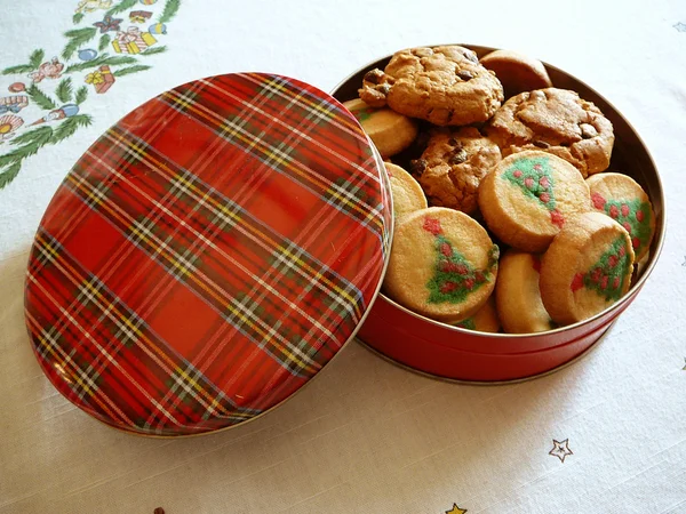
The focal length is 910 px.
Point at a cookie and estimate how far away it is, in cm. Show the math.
Position in the image: (435, 86)
Edge pixels: (363, 80), (502, 91)
Apparent size = sqrt((502 - 363)^2 + (91 - 80)^2) = 139 px
Actual size: about 7.0 cm
Distance = focal length * actual size / apparent size = 910 * 7.0 / 139 = 45.8 cm
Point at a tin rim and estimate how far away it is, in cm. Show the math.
Position in the image: (601, 313)
Edge pixels: (389, 55), (624, 302)
Apparent size = sqrt((624 - 389)^2 + (302 - 55)^2) = 341 px
Actual size: about 16.5 cm
Distance = focal length * actual size / apparent size = 910 * 16.5 / 341 = 44.0 cm
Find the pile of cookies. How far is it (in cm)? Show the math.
Position in the image: (500, 192)
Edge pixels: (395, 55), (593, 313)
Apparent size = sqrt((593 - 395)^2 + (313 - 55)^2) = 325 px
Actual size: about 15.9 cm
Distance = focal length * actual size / apparent size = 910 * 15.9 / 325 = 44.5 cm
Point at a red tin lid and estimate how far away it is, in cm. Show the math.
Position in the image: (207, 255)
Edge pixels: (63, 392), (351, 118)
Apparent size = sqrt((351 - 63)^2 + (392 - 118)^2) = 398 px
Actual size: about 18.4 cm
Distance = focal length * actual size / apparent size = 910 * 18.4 / 398 = 42.1 cm
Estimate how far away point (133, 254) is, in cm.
42.6
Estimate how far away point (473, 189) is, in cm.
44.5
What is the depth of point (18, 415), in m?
0.45
